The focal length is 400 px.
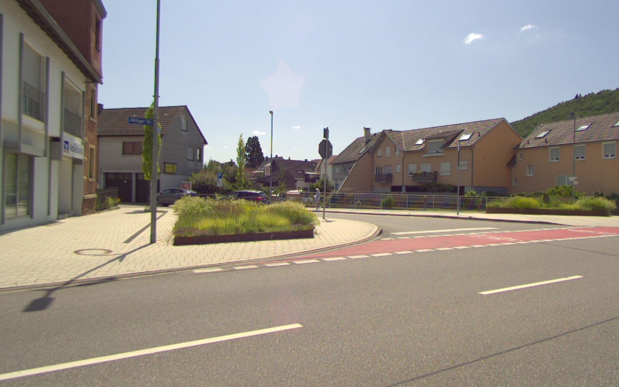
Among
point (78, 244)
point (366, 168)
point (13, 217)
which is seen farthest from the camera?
point (366, 168)

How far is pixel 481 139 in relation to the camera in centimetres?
4688

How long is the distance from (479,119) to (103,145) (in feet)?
140

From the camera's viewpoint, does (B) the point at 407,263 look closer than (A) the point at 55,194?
Yes

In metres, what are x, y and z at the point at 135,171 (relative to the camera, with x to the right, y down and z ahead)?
(-17.33, -2.12, 39.73)

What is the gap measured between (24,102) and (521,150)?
156ft

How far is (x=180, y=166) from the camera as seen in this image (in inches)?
1647

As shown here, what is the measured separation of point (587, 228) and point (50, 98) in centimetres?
2072

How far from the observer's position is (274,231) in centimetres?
1139

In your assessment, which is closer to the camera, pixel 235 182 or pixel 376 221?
pixel 376 221

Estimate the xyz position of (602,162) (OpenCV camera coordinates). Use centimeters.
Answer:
(2751, -280, 3854)

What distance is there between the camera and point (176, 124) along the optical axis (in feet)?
134

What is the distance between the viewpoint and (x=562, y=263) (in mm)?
8404

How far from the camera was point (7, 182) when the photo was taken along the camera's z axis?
12.7m

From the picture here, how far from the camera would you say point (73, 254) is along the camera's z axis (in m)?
8.07

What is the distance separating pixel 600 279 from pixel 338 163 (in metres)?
63.6

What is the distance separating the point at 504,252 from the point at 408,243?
240cm

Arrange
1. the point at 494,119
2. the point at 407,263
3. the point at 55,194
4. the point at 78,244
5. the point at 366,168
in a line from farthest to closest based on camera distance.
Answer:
the point at 366,168, the point at 494,119, the point at 55,194, the point at 78,244, the point at 407,263

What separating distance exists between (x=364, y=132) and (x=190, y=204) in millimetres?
54633

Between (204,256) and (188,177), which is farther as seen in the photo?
(188,177)

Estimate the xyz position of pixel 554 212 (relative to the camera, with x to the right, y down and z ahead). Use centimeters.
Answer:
(1423, 107, 2385)

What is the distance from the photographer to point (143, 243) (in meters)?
9.76

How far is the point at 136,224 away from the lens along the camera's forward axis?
1445 cm
